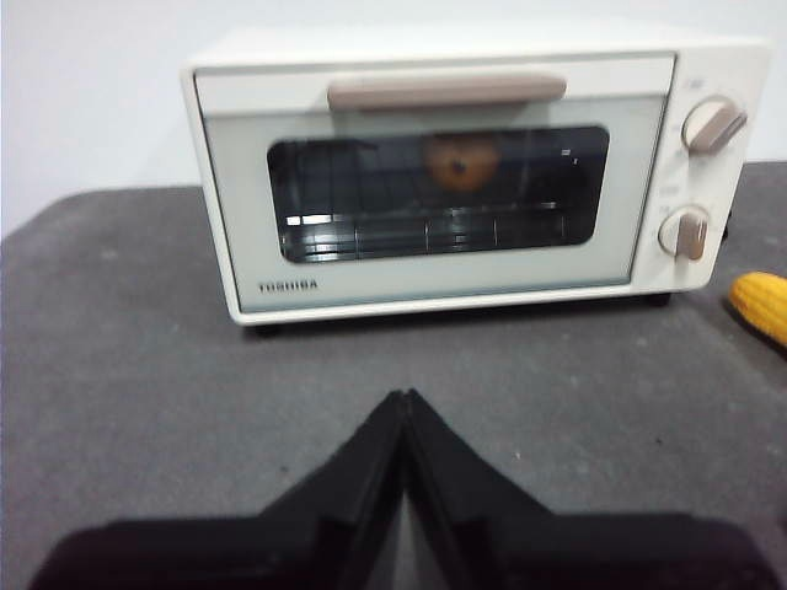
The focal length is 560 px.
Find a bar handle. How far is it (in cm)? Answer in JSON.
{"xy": [445, 90], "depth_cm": 31.3}
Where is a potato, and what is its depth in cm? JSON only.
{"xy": [461, 161], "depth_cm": 36.2}
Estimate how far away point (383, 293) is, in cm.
40.6
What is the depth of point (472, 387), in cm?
37.5
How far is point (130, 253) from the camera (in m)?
0.571
